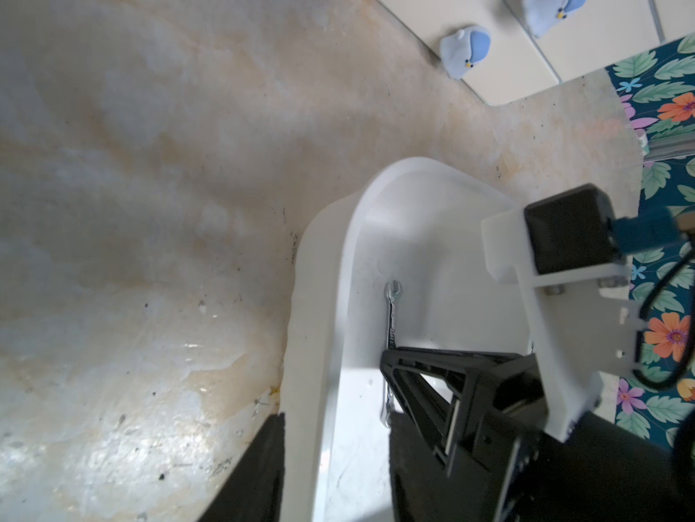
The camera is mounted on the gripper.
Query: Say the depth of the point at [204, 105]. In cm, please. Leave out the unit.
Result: 13.5
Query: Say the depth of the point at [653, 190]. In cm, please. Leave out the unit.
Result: 65.8
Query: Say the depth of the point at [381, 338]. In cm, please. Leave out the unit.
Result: 19.6
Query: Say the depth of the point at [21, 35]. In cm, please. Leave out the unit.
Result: 10.1
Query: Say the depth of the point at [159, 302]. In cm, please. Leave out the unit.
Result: 12.8
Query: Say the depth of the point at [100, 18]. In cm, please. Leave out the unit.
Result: 11.2
